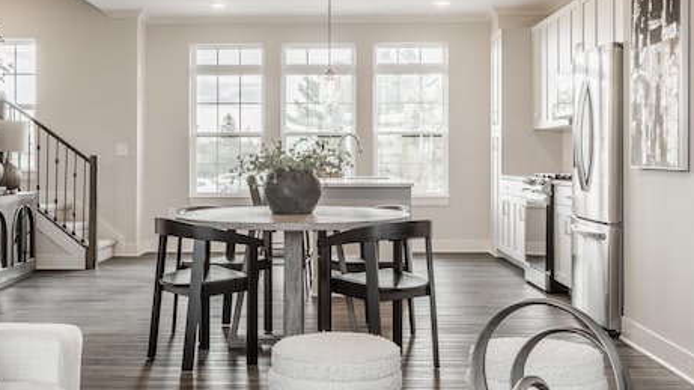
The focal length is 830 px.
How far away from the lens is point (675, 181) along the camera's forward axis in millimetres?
4286

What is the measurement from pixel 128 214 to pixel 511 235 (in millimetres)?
4242

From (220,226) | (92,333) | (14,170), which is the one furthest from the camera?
(14,170)

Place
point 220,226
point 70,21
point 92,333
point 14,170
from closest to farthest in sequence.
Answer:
point 220,226
point 92,333
point 14,170
point 70,21

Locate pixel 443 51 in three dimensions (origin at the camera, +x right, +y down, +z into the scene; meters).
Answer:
(1.14, -1.69, 9.78)

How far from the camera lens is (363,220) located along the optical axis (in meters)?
4.21

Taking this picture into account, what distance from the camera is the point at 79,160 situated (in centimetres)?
928

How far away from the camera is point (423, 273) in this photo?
26.1 ft

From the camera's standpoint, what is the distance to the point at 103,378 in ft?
13.3

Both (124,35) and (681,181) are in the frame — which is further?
(124,35)

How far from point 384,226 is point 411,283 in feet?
1.42

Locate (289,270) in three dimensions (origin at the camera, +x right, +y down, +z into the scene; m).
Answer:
(-0.30, 0.39, 4.33)

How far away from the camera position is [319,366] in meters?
2.35

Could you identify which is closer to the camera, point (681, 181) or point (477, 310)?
point (681, 181)

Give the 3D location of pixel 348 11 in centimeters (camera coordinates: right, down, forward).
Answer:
(2, -205, 921)

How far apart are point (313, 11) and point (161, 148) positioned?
94.4 inches

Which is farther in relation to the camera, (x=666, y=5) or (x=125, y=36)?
(x=125, y=36)

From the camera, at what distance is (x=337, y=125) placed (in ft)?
32.1

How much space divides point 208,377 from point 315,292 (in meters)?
2.64

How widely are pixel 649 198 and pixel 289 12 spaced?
18.5 ft

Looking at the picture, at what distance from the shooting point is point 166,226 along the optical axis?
14.1 feet

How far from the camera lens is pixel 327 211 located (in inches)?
189

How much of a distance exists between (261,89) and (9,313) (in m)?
4.66
